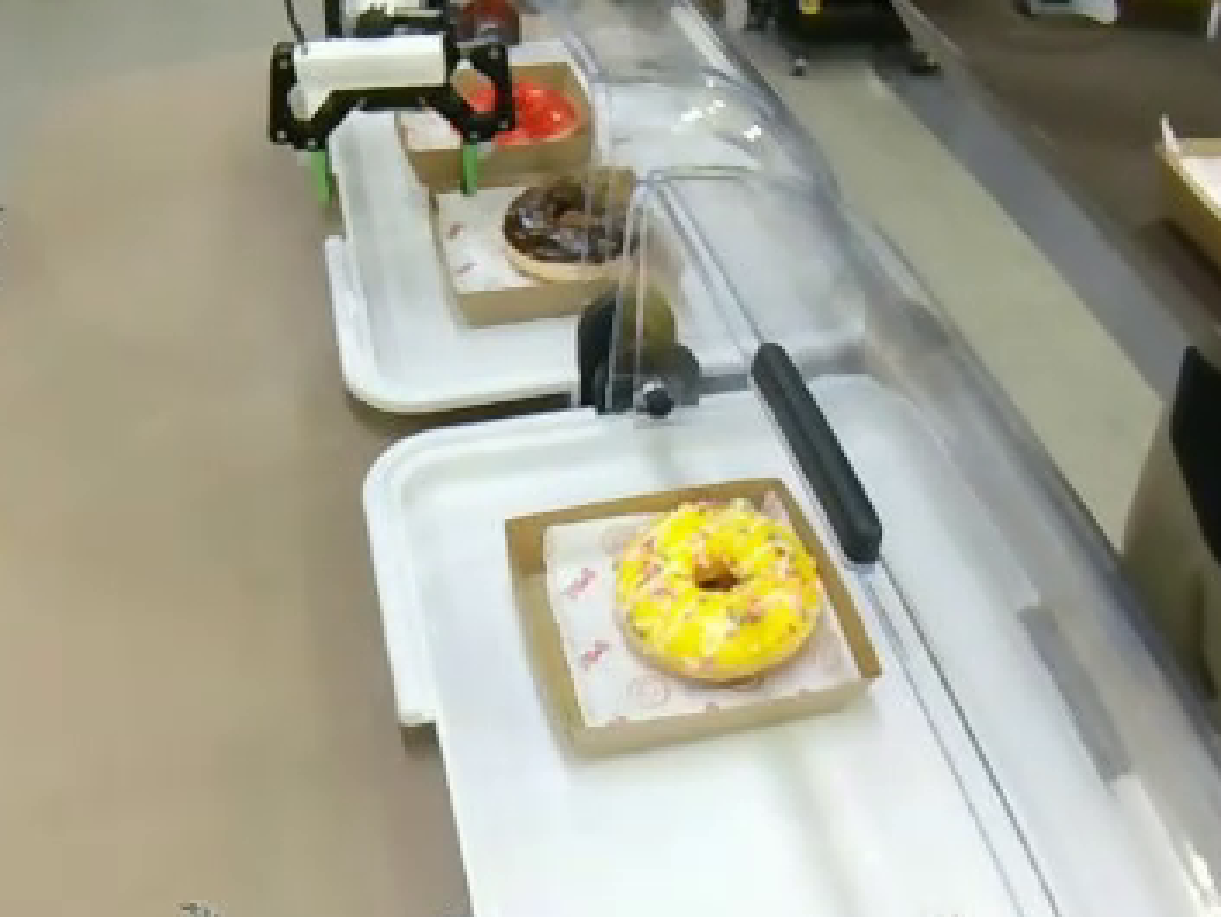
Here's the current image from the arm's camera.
Q1. What distance is there between the box at (x=748, y=707) and the yellow donut at (x=717, y=586)?
A1. Approximately 6.8cm.

Q2. Please work out how wide the yellow donut is.
A2. 9.2cm wide.

